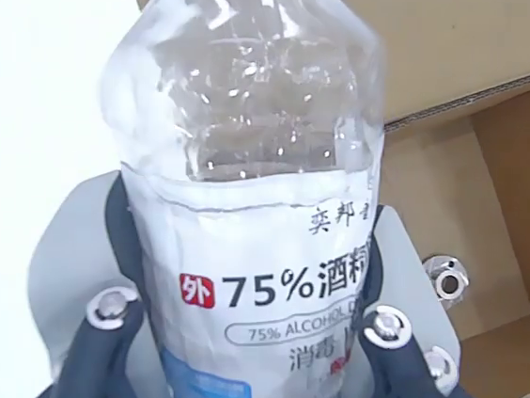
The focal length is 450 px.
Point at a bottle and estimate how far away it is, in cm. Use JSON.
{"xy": [244, 89], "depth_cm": 8.1}
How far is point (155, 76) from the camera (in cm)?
8.3
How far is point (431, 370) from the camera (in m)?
0.08
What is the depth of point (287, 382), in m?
0.10
